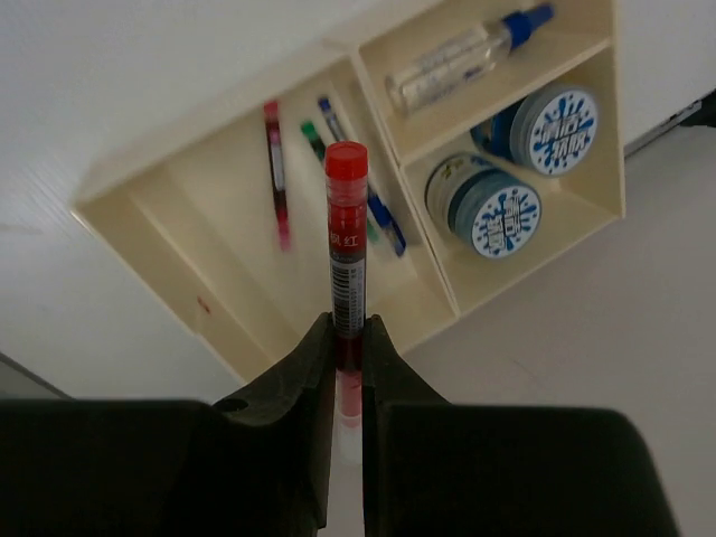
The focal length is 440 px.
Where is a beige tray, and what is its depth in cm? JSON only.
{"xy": [224, 269], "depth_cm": 33.9}
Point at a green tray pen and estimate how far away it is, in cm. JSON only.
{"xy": [313, 140], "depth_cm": 31.1}
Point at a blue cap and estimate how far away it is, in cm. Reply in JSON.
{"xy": [518, 29], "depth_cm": 30.4}
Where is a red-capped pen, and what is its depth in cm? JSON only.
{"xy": [346, 246], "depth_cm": 10.8}
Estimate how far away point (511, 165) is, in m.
0.36
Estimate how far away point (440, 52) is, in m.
0.30
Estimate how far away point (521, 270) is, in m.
0.36
